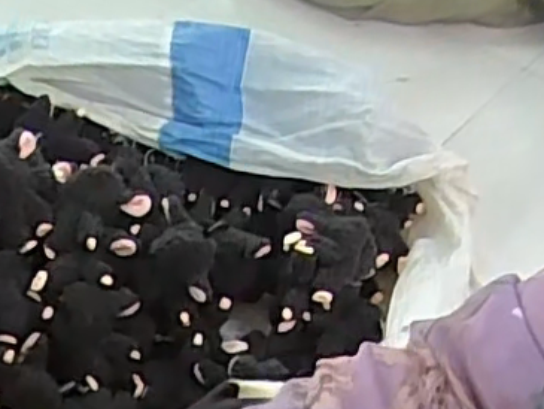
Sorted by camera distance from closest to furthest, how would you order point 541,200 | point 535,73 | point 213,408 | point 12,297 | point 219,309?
1. point 213,408
2. point 12,297
3. point 219,309
4. point 541,200
5. point 535,73

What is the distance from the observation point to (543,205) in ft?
4.327

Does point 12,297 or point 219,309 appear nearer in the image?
point 12,297

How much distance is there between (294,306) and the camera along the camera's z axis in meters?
1.016

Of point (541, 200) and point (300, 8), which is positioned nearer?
point (541, 200)

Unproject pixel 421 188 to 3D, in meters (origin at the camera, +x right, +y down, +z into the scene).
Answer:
(0.199, -0.021, 1.132)

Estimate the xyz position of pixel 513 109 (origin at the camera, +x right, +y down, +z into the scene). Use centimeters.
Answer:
(41.1, -16.1, 142.8)

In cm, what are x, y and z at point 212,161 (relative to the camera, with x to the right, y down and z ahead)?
(-7.9, -5.7, 114.9)

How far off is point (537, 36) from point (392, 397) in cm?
131.4

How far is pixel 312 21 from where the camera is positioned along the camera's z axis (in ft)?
5.028

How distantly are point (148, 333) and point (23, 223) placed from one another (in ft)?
0.621

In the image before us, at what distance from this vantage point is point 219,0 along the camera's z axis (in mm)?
1563

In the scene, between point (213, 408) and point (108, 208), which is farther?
point (108, 208)

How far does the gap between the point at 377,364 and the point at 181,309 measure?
2.063ft

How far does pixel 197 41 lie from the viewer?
1.190m

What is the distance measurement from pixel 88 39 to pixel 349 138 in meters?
0.384

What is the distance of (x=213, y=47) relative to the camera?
1.190 metres

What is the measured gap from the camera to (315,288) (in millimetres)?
1014

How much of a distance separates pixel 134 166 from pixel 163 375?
0.954ft

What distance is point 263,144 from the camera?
44.54 inches

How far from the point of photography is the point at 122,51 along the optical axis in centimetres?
116.8

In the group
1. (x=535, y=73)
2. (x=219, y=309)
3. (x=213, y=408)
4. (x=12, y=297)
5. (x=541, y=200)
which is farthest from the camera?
(x=535, y=73)

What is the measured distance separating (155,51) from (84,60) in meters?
0.098
